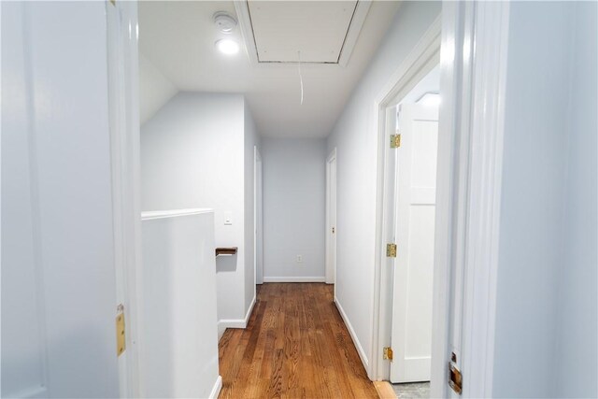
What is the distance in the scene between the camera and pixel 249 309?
253cm

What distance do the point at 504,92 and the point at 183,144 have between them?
2.44 m

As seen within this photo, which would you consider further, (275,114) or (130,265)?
(275,114)

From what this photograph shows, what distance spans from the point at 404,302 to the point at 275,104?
2261 millimetres

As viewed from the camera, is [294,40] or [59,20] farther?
[294,40]

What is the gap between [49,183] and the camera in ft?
1.16

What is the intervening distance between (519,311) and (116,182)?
2.95ft

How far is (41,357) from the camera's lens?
345 millimetres

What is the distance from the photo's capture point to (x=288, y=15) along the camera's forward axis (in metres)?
1.26

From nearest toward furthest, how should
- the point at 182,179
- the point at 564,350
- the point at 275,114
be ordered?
the point at 564,350 → the point at 182,179 → the point at 275,114

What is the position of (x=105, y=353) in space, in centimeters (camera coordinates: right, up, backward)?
(-38, -30, -43)

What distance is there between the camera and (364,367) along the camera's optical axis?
1719 millimetres

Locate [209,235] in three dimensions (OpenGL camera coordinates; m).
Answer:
(-0.56, -0.23, -1.36)

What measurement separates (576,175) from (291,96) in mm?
2206

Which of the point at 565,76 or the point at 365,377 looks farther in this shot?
the point at 365,377

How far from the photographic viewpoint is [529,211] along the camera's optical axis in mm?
458

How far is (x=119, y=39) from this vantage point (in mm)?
483

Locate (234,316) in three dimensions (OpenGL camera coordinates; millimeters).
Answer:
(-678, -1238, -2309)

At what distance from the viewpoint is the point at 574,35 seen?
1.47 ft

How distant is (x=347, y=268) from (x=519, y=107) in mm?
2098

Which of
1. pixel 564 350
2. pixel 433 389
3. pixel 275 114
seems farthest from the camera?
pixel 275 114

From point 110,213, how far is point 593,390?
3.20 ft

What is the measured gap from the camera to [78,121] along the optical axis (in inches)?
15.1
